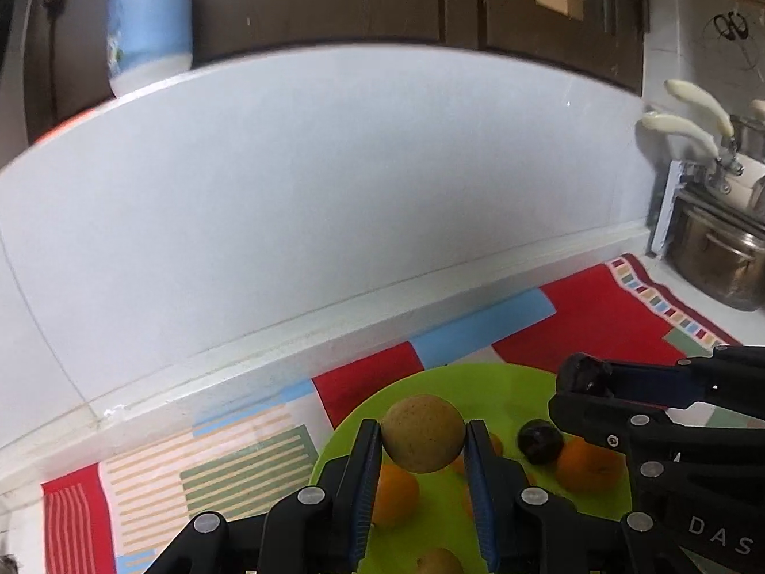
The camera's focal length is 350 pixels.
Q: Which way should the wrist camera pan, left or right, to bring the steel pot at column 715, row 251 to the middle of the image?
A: Right.
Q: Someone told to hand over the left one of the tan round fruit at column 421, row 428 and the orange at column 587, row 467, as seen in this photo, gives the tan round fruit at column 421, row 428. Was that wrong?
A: No.
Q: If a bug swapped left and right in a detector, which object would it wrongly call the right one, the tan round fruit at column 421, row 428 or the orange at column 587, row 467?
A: The tan round fruit.
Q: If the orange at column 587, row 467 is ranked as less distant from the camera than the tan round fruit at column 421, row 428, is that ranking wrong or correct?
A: Wrong.
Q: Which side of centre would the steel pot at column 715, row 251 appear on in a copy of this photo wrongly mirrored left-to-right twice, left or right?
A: Right.
